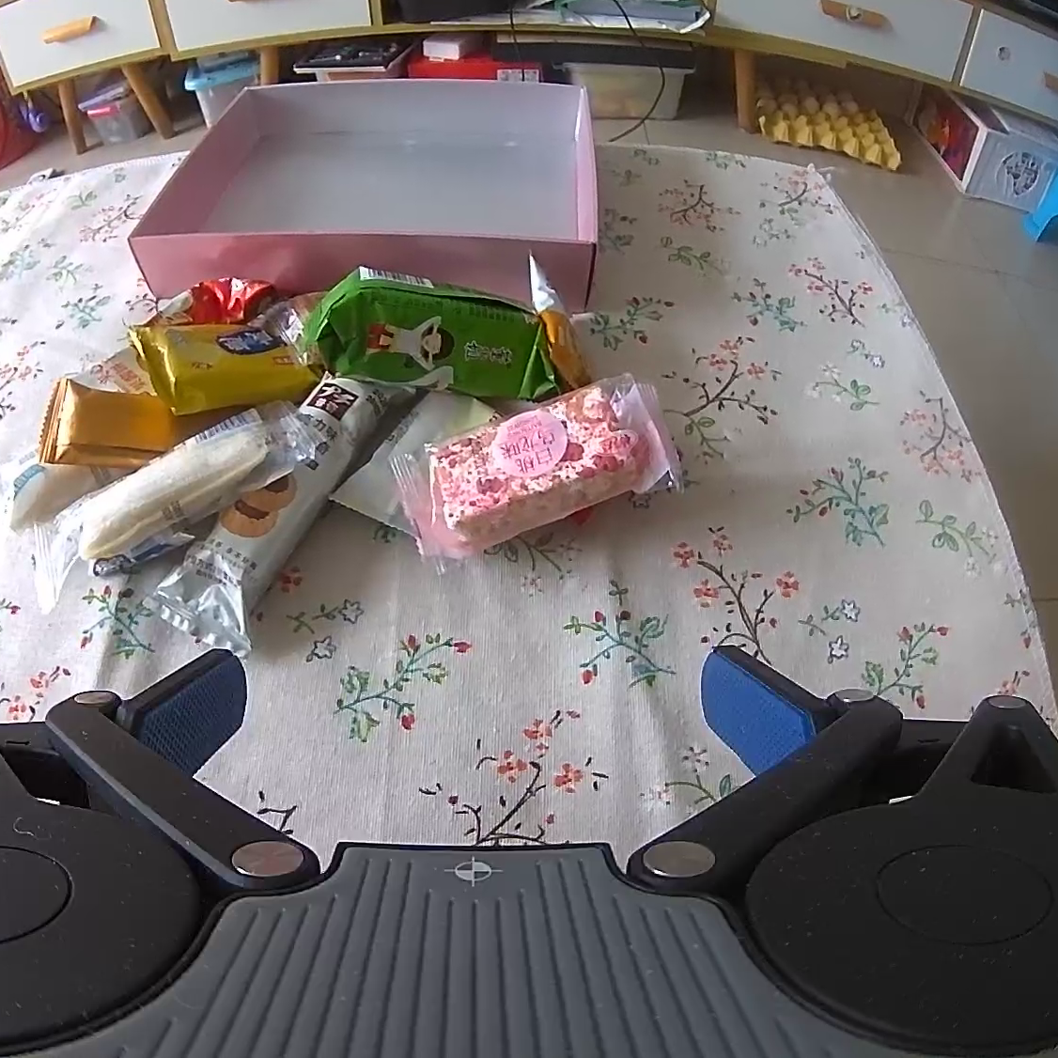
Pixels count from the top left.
**If a wiper moved leftward across the whole photo, which would it pass later, the red snack packet at x=226, y=301 or the pink speckled packet at x=519, y=474?**
the red snack packet

**If this image were a map with north pointing up, which of the red snack packet at x=226, y=301 or the pink speckled packet at x=519, y=474 would lie further north?**
the red snack packet

**To switch this shot from landscape to portrait, suppose you rotate it a quarter turn to the right, clockwise. Would the pink speckled packet at x=519, y=474 then sit above or below the yellow packet at x=200, y=368?**
below

